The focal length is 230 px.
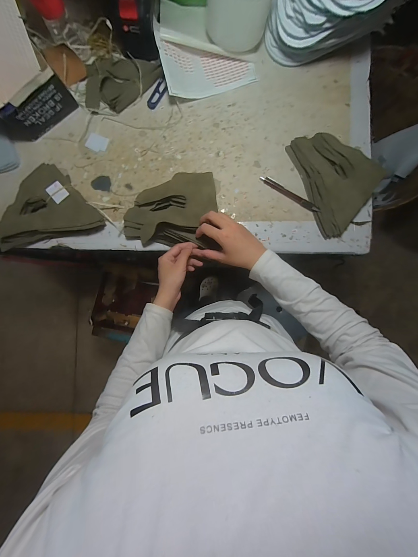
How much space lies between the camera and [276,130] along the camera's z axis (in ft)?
1.637

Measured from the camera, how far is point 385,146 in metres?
1.044

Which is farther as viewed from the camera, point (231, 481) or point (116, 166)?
point (116, 166)

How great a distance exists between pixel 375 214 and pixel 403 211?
5.54 inches

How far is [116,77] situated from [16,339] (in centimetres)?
162.0

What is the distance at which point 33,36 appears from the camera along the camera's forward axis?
48.3cm

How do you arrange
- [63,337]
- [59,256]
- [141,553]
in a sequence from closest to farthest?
[141,553] → [59,256] → [63,337]

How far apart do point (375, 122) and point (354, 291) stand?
913 mm

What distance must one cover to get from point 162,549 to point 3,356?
1872 millimetres

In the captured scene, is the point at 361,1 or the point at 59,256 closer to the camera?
the point at 361,1

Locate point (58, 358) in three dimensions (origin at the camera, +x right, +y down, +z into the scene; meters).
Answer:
(-0.918, 0.489, 1.381)

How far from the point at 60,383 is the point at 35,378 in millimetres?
191

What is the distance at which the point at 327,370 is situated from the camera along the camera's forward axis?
0.661 ft

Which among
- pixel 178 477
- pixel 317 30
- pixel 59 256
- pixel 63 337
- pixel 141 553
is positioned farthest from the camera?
pixel 63 337

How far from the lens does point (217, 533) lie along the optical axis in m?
0.122

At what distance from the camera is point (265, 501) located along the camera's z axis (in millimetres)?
131

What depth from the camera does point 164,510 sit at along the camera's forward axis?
13.5cm

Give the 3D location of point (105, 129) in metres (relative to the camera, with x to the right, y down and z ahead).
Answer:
(-0.227, -0.326, 0.495)

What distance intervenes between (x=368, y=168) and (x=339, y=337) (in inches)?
14.47

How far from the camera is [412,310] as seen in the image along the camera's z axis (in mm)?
1336

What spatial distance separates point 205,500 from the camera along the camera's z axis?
0.135 meters

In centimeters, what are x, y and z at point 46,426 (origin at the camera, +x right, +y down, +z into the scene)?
(-105.4, 95.7, 146.0)

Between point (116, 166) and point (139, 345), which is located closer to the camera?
point (139, 345)
